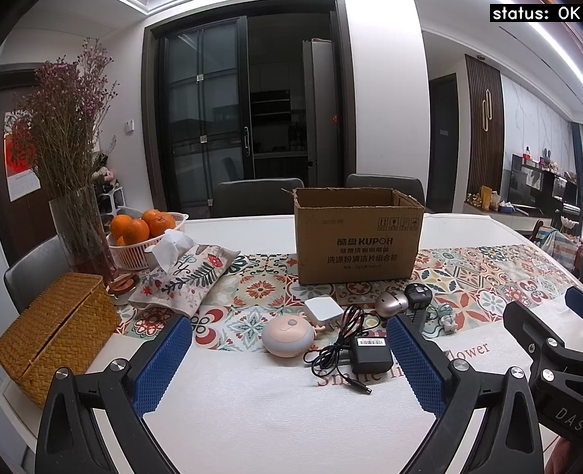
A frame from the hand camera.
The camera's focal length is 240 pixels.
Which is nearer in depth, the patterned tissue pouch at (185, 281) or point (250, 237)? The patterned tissue pouch at (185, 281)
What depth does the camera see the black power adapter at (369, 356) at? 24.1 cm
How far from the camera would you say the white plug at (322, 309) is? 33.5 cm
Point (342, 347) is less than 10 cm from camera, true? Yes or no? No
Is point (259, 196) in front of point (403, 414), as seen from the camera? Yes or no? No
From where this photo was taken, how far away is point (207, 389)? 23.0 cm
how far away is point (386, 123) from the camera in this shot 138.9 cm
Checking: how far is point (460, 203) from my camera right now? 242.7 cm
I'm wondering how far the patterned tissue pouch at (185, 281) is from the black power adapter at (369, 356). 30.1 cm
